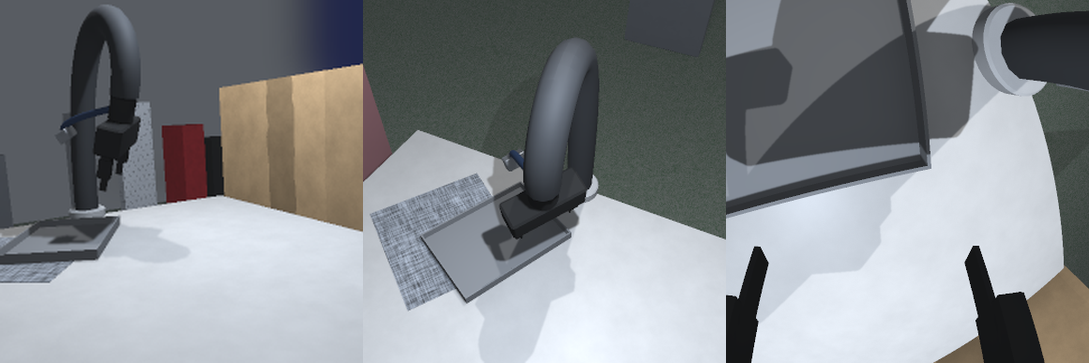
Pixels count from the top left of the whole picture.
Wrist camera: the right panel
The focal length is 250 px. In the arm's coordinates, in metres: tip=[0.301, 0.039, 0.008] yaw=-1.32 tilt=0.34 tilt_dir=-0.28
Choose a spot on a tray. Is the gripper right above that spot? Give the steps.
Tray: pixel (763, 99)
Going straight down, the gripper lands at: (846, 186)
Gap right in the picture ≈ -0.060 m
Gap up in the picture ≈ 0.070 m
Picture right, in the arm's axes = (cos(yaw), sin(yaw)) = (cos(-1.32), sin(-1.32)) = (0.248, -0.969)
Picture up, in the arm's axes = (-sin(yaw), cos(yaw)) = (0.969, 0.248)
Move = gap right × picture right + gap up × picture up = -0.060 × (0.248, -0.969) + 0.070 × (0.969, 0.248) = (0.053, 0.075) m
Goal = tip + move = (0.301, 0.039) + (0.053, 0.075) = (0.354, 0.114) m
Length of the move = √(0.053² + 0.075²) = 0.092 m
Lined up (within 0.02 m)? 0.092 ≥ 0.02, so no
